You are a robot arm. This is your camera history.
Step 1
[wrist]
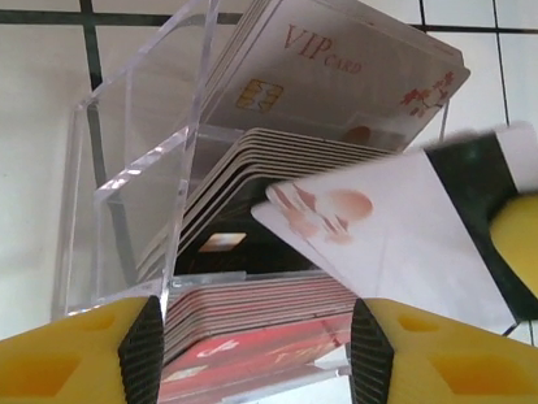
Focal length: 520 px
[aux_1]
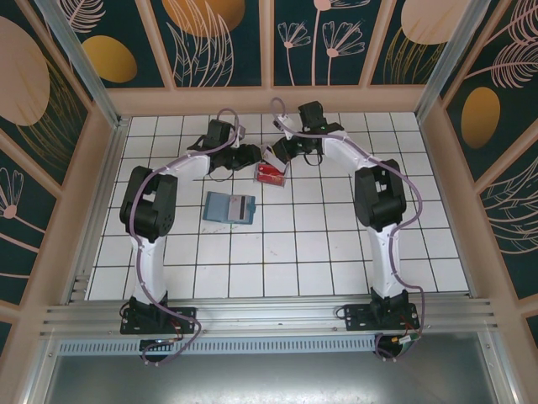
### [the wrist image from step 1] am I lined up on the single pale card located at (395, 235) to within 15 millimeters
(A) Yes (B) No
(B)

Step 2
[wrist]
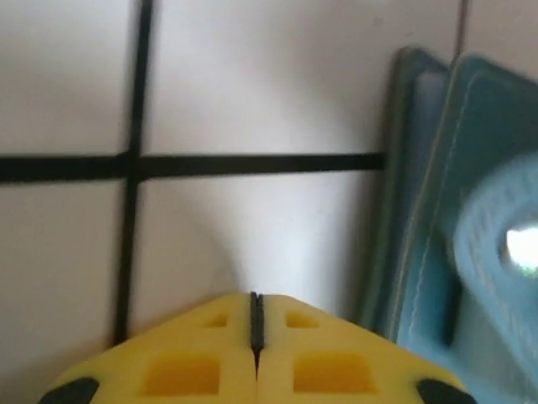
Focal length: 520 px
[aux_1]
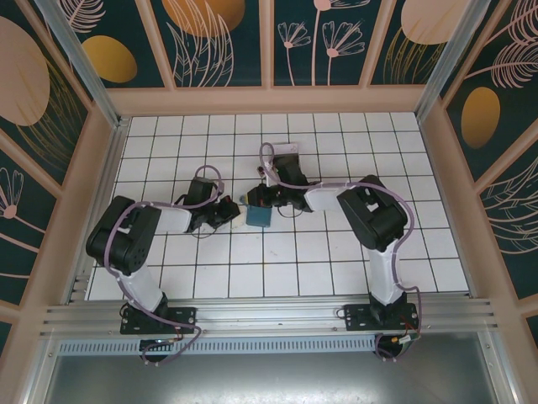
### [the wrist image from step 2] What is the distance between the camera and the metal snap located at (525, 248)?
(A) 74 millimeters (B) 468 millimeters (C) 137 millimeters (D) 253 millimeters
(A)

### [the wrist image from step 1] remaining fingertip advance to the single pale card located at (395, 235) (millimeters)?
25 millimeters

